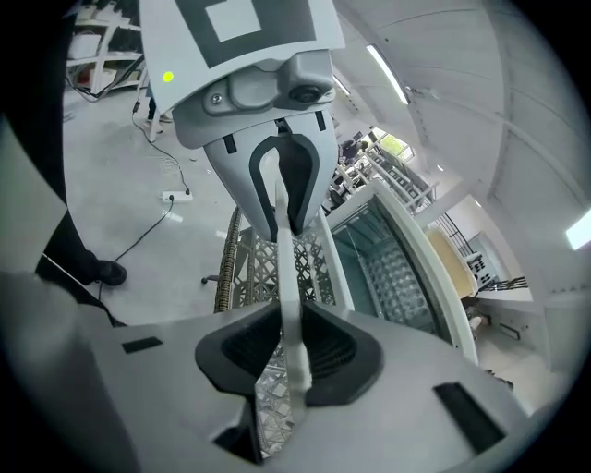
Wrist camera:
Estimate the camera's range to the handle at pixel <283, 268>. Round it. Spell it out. five inches
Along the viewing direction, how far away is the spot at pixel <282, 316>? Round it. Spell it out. four inches
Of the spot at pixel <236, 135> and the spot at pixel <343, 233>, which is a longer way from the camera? the spot at pixel <343, 233>
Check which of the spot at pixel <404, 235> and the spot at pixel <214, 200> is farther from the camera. the spot at pixel <214, 200>
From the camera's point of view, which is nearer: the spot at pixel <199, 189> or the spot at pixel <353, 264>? the spot at pixel <353, 264>
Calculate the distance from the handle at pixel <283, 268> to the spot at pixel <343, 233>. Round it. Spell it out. eleven inches
